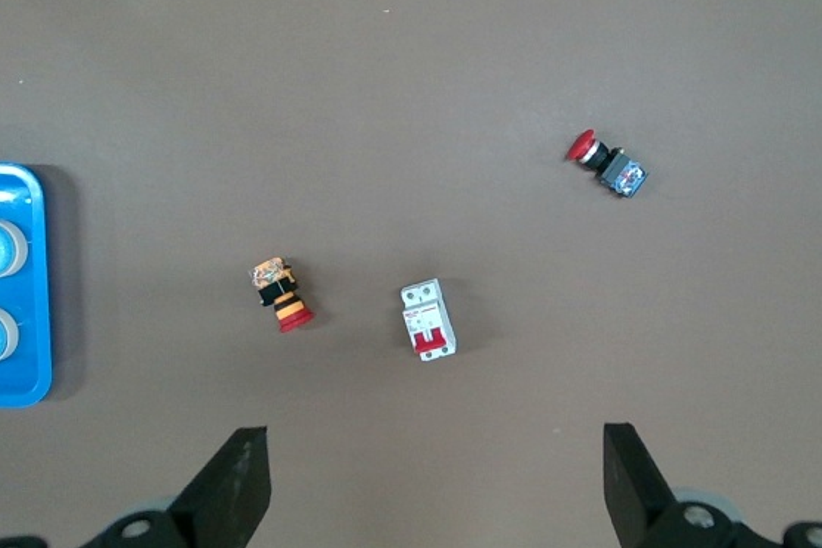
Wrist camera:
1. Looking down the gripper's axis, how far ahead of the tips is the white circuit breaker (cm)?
roughly 39.5 cm
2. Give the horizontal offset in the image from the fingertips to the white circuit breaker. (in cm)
3.2 cm to the left
